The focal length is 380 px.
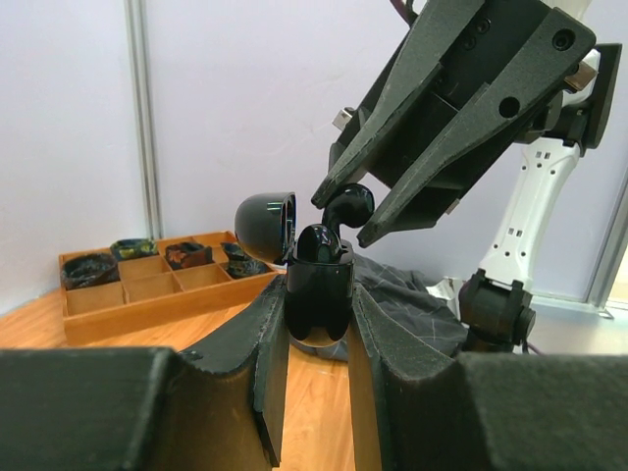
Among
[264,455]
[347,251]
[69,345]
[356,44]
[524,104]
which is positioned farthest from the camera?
[356,44]

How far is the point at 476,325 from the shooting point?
50.4 centimetres

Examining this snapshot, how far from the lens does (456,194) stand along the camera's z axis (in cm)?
18.2

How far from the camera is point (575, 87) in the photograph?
170 mm

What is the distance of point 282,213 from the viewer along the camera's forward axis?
0.107m

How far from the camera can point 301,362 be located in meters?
0.558

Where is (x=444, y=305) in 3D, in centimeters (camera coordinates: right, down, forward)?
(20.7, 11.1, 63.9)

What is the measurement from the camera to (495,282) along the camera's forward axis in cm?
49.0

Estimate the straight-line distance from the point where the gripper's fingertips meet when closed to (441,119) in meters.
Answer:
0.094

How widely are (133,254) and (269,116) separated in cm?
40.0

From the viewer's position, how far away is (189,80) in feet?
2.811

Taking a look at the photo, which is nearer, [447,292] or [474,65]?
[474,65]

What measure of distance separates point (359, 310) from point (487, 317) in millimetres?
438

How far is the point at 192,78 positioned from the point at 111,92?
173mm

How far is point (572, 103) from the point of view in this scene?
0.454m

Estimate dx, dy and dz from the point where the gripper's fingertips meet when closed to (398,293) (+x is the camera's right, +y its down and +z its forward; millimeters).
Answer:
(134, 74, 499)

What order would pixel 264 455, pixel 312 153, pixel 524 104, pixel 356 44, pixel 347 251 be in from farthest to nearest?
1. pixel 312 153
2. pixel 356 44
3. pixel 524 104
4. pixel 347 251
5. pixel 264 455

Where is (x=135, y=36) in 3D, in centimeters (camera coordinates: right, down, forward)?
(-40.6, -44.5, 83.4)

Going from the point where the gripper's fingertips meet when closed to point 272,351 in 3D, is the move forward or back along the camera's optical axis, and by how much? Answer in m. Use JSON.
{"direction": "back", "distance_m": 0.058}

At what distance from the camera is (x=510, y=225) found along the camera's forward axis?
0.492 m

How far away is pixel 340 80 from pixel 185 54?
357 millimetres

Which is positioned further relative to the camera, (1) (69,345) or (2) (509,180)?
(2) (509,180)

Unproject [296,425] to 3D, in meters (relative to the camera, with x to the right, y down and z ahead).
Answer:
(-0.027, 0.219, 0.448)

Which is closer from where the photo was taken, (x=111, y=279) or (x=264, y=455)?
(x=264, y=455)

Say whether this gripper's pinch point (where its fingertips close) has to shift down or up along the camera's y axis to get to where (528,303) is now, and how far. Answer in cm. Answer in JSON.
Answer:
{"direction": "down", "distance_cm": 6.5}

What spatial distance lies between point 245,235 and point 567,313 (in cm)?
81.6

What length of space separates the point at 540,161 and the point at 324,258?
0.477m
